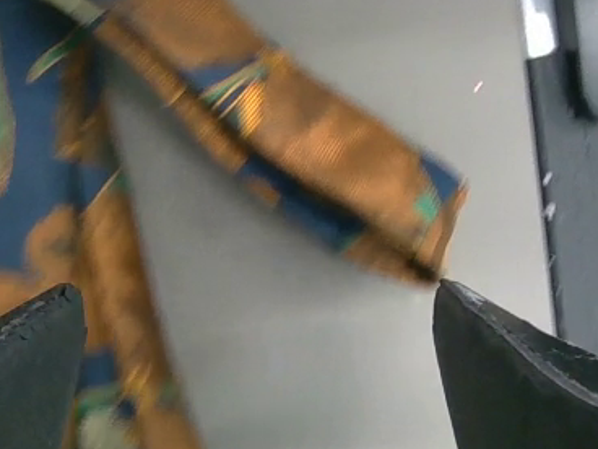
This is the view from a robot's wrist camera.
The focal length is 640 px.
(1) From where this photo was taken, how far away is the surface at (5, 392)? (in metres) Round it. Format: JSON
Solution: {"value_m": 0.10}
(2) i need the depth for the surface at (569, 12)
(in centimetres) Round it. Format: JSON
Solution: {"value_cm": 20}
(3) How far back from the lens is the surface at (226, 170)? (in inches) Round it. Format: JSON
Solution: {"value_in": 7}
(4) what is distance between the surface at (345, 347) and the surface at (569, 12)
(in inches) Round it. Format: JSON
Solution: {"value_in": 5}
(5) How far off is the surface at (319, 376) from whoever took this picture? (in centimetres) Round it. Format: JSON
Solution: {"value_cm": 19}
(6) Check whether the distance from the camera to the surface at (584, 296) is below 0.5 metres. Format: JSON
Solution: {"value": true}
